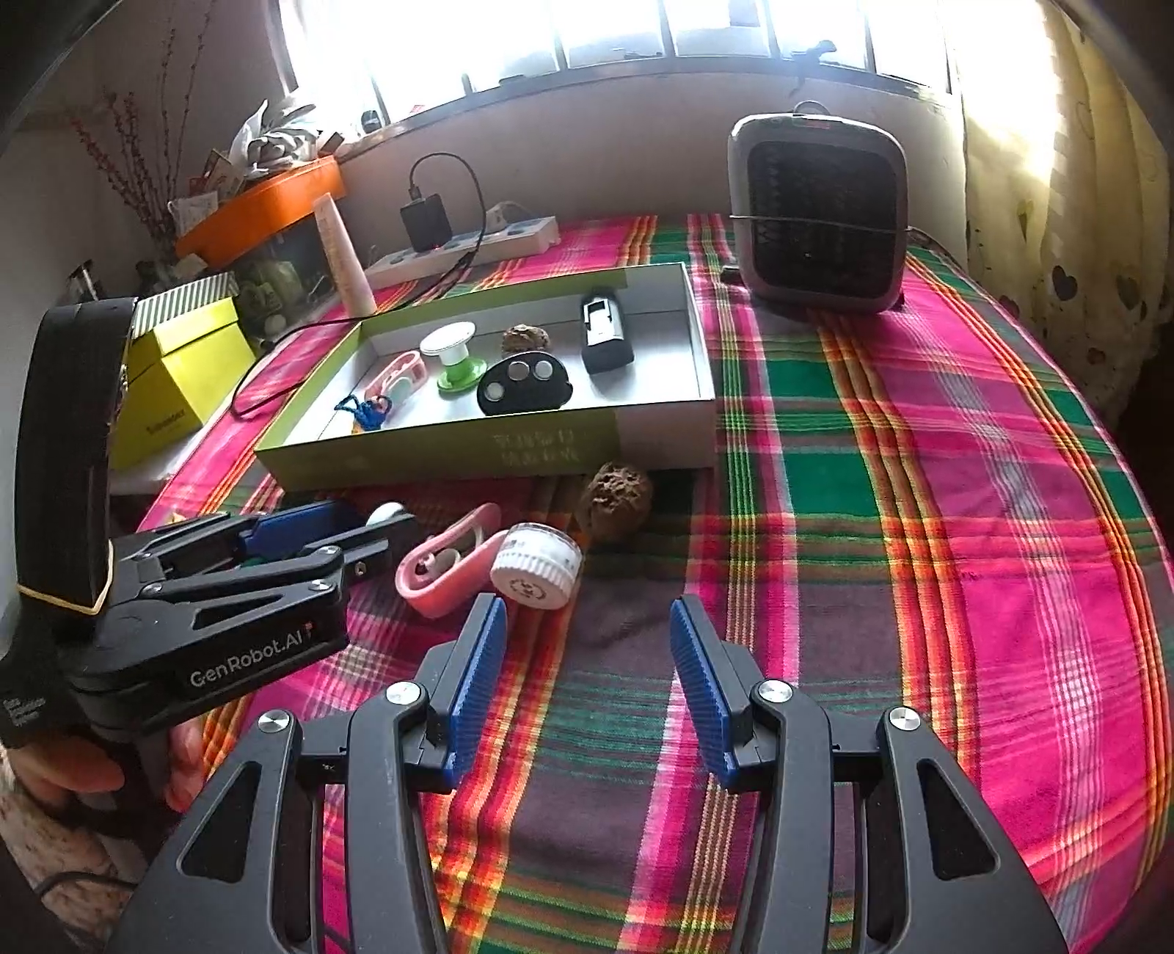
the walnut @ <613, 508> width estimate ... 2.3 cm
the yellow box/the pink clip @ <446, 571> farther from lens ... the yellow box
